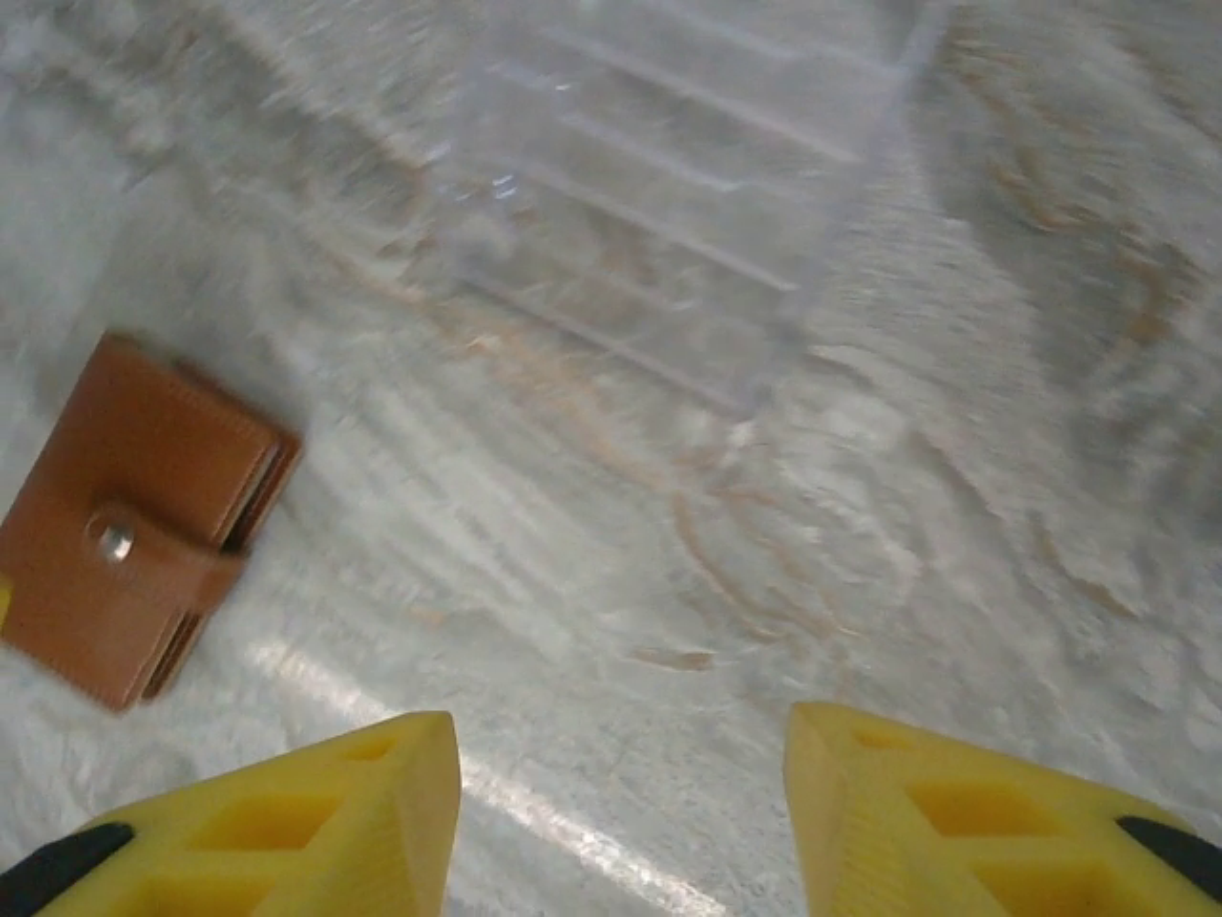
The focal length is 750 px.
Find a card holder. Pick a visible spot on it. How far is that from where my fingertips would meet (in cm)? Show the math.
Where the fingertips would meet: pixel (621, 741), depth ~ 9.3 cm
Card holder: pixel (159, 476), depth ~ 23.0 cm
Ahead = object depth - fingertip depth = 23.0 - 9.3 = 13.7 cm
Right of the fingertips ~ -14.2 cm
Down from the fingertips ~ -3.0 cm
Total distance = sqrt(ahead**2 + right**2 + down**2) = sqrt(13.7**2 + (-14.2)**2 + (-3.0)**2) = 20.0 cm
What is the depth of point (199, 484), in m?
0.230
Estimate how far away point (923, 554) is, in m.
0.219
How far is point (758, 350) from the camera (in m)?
0.228
